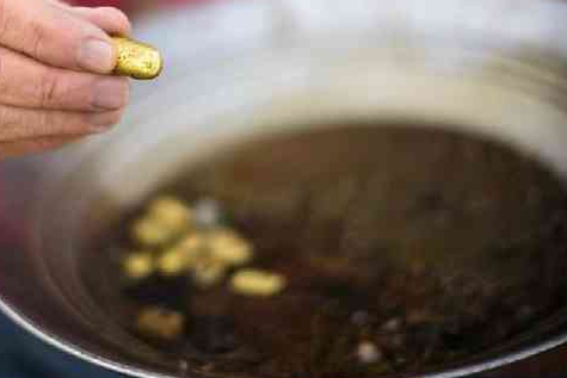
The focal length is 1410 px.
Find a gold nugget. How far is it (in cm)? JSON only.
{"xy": [257, 283], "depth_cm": 53.9}
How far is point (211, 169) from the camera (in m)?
0.615
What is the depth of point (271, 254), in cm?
55.8
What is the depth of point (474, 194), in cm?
56.6
